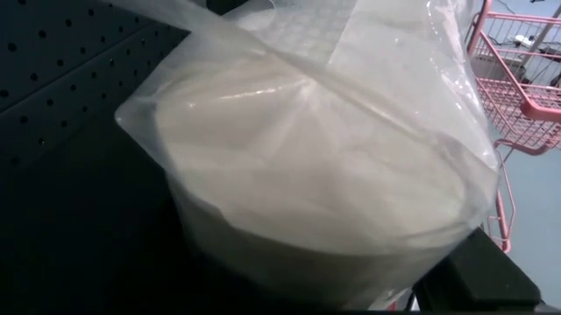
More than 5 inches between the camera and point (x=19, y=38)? Yep.
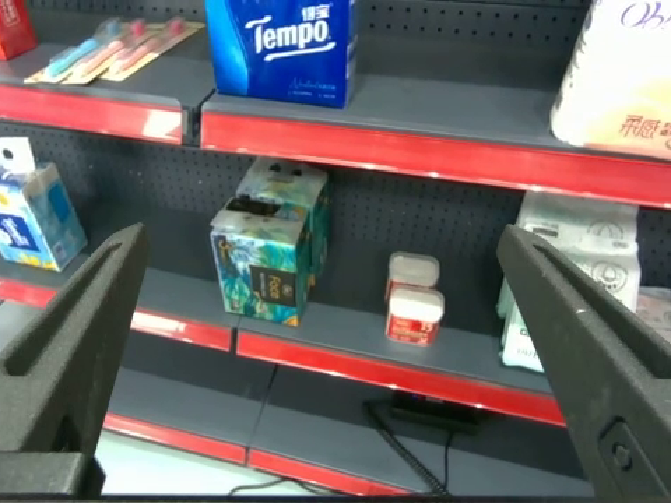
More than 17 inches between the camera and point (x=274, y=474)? Yep.
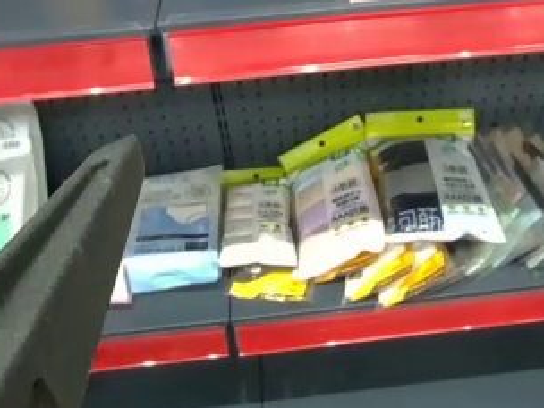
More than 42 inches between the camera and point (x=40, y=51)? Nope.
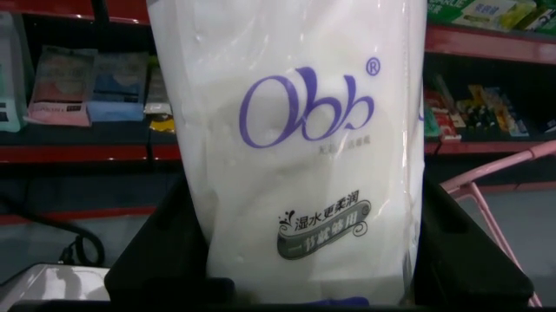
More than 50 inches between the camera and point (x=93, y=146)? Nope.
